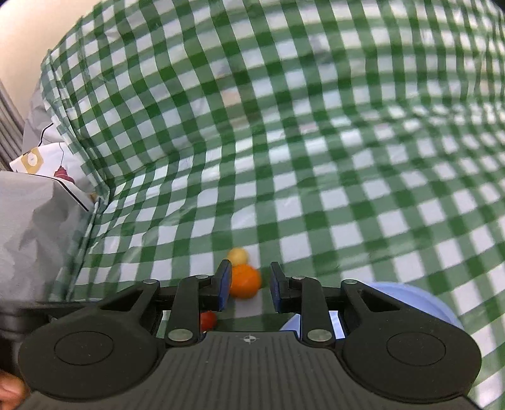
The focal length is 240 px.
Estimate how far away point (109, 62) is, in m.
0.341
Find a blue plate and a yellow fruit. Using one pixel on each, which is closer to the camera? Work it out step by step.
Blue plate: at (420, 300), depth: about 16.7 cm
Yellow fruit: at (237, 255), depth: about 27.0 cm
Compare the depths: 16.7 < 27.0
Closer: blue plate
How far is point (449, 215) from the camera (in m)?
0.221
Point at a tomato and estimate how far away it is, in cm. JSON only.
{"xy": [209, 320], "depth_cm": 23.0}
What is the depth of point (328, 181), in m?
0.316
